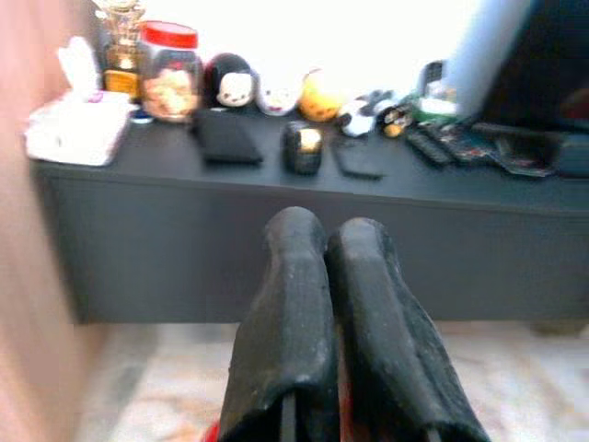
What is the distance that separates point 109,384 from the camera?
0.86m

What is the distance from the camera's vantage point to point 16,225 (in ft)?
1.61

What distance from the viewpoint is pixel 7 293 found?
0.48 metres

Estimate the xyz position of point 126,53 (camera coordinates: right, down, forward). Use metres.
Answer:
(-0.337, -0.314, 0.727)

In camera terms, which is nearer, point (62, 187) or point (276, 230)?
point (276, 230)

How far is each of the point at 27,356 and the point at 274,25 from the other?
78.5 cm

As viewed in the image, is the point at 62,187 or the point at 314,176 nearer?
the point at 62,187

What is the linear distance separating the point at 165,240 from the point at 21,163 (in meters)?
0.23

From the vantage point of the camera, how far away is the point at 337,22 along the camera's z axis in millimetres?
857

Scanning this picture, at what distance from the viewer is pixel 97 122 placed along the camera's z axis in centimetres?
53.5

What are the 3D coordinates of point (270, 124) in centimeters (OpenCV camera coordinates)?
(-6.0, -19.4, 80.6)

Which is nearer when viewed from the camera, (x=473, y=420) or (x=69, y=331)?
(x=473, y=420)

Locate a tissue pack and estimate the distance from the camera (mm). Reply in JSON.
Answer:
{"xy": [78, 125], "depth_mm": 515}

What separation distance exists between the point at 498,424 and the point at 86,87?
1170mm

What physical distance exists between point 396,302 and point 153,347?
40.38 inches

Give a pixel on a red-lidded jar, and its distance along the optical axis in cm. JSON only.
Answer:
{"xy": [169, 69], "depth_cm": 67.8}

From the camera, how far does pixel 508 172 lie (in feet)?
2.70

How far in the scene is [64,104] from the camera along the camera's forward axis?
0.54 meters

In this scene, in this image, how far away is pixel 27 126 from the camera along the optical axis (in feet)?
1.66
